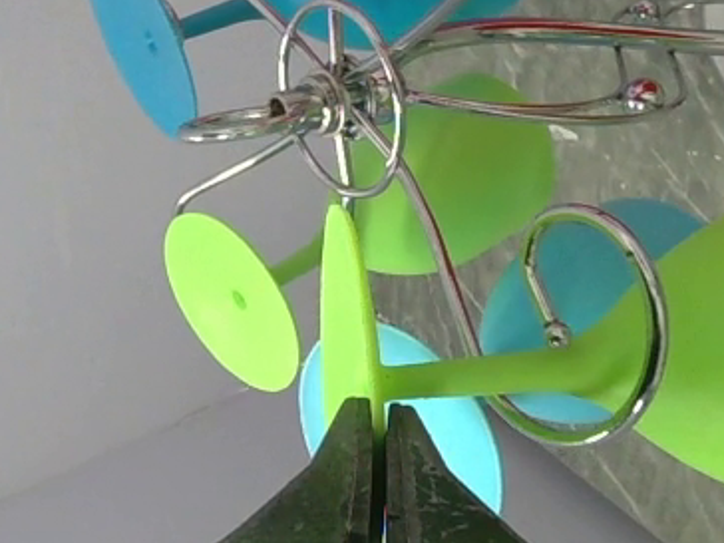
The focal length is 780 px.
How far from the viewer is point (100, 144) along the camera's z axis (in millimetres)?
589

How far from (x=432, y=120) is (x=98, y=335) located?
0.420 metres

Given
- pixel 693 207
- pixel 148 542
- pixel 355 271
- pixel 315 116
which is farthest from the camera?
pixel 148 542

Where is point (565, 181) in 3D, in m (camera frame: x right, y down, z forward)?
(0.153, -0.067, 0.582)

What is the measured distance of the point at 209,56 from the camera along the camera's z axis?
0.612 metres

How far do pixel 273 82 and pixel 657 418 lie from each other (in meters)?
0.546

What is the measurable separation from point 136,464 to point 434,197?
1.587ft

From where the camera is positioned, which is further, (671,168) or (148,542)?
(148,542)

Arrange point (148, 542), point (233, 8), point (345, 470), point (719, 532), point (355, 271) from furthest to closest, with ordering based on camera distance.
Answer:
1. point (148, 542)
2. point (719, 532)
3. point (233, 8)
4. point (355, 271)
5. point (345, 470)

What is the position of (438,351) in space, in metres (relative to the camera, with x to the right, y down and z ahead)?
(0.077, 0.080, 0.774)

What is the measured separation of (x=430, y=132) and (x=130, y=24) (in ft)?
0.416

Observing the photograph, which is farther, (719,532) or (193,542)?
(193,542)

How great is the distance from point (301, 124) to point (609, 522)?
1.835 ft

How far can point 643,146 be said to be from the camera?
51.9 centimetres

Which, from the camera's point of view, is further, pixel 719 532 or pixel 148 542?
pixel 148 542

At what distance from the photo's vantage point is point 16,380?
2.057 ft

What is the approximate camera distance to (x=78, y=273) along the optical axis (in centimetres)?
62.1

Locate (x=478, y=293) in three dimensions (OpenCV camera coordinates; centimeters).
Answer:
(10.5, 2.0, 69.7)

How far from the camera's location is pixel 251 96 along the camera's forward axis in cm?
64.9

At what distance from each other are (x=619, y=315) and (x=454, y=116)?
0.193 meters

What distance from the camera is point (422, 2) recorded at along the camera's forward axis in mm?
321

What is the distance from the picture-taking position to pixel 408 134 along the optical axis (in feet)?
1.112

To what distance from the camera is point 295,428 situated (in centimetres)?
74.7
